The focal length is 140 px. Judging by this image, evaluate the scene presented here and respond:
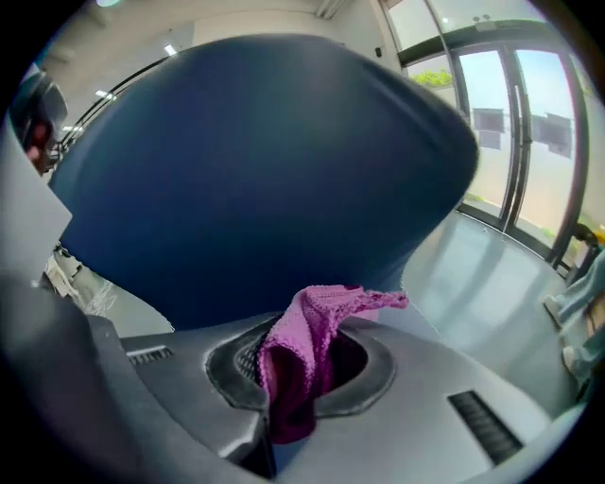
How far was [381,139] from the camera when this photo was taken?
3.99 inches

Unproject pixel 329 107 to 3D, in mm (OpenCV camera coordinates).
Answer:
(21, -110, 94)

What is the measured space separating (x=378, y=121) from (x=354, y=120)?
2.3 centimetres

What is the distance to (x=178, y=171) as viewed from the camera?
97 mm

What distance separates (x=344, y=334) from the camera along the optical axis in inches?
3.29

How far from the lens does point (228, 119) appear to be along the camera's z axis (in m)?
0.093

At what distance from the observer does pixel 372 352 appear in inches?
2.91

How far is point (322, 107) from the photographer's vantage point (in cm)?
9.4

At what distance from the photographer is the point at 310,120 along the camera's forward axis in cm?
9.7

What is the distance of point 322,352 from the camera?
0.083m

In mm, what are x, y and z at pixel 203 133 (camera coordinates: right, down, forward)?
(-89, -92, 93)

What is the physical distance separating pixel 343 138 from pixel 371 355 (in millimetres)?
164

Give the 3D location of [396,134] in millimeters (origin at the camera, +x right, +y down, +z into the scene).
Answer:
(84, -94, 99)

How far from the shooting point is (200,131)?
0.304ft
